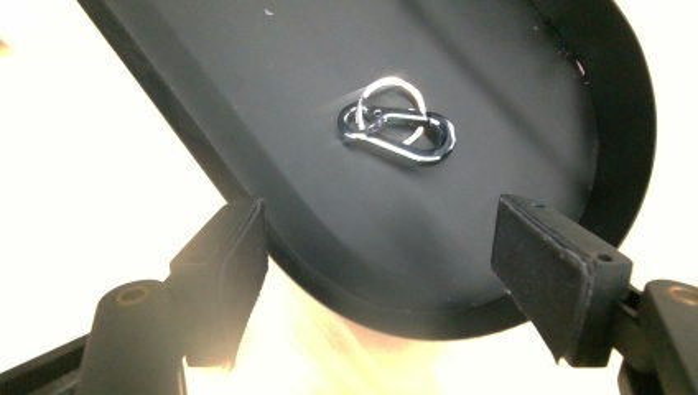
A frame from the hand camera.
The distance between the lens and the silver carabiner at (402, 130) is 15.6cm.
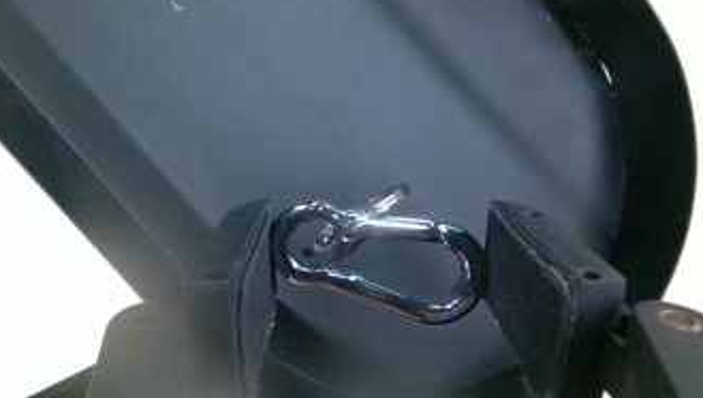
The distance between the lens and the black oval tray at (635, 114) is 14.5cm.
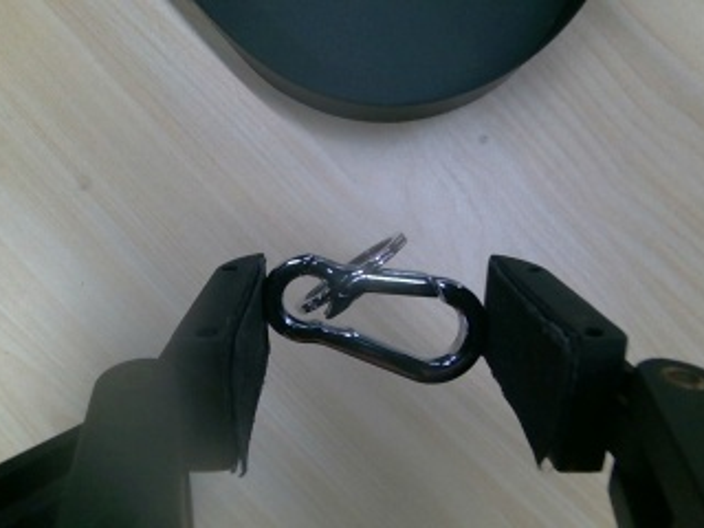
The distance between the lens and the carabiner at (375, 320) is 19.6cm.
